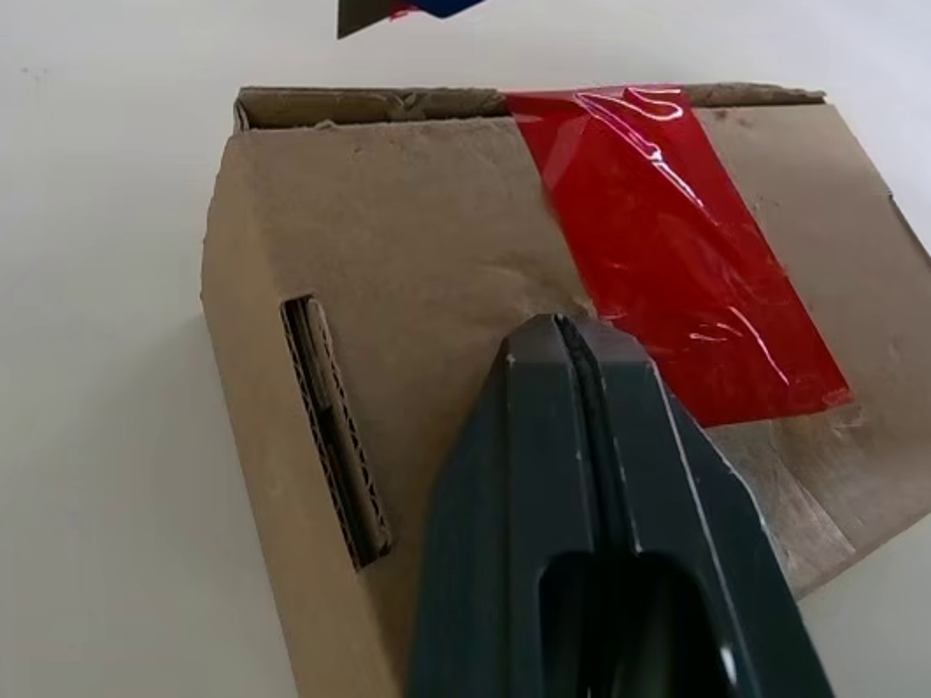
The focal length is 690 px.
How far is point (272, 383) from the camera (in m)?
0.097
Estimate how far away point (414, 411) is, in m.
0.087
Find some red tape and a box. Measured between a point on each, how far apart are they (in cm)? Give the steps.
Red tape: pixel (677, 263), depth: about 12.2 cm
Box: pixel (384, 237), depth: about 10.1 cm
Gap in the image plane: about 4.8 cm
Depth gap = 12.2 - 10.1 = 2.1 cm
Distance = sqrt(gap in the image plane^2 + depth gap^2) = sqrt(4.8^2 + 2.1^2) = 5.2 cm
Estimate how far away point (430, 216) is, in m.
0.106
